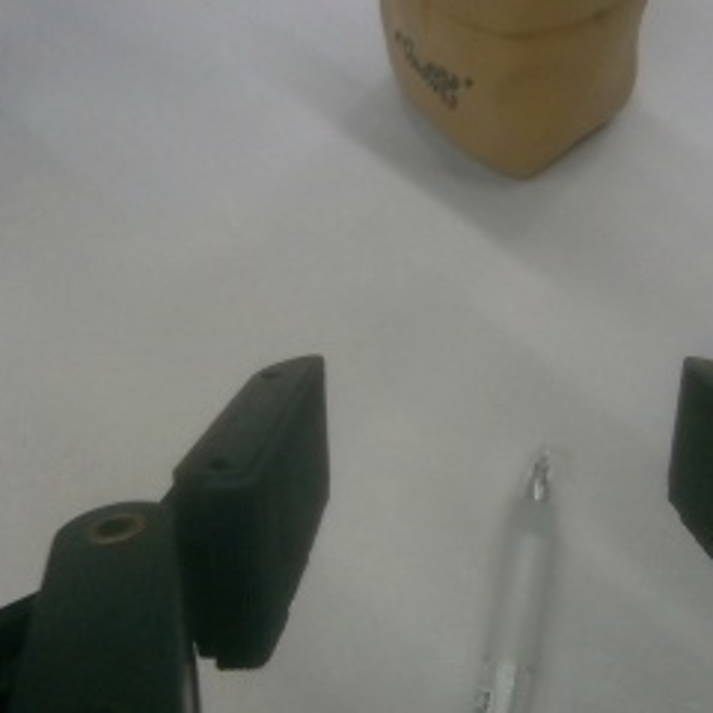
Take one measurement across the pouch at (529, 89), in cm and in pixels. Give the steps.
Real size: about 7.4 cm
Endpoints: (402, 89), (631, 89)
Apparent size = 631 - 402 = 229 px
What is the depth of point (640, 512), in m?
0.17
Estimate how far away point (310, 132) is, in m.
0.24
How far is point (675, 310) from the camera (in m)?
0.19
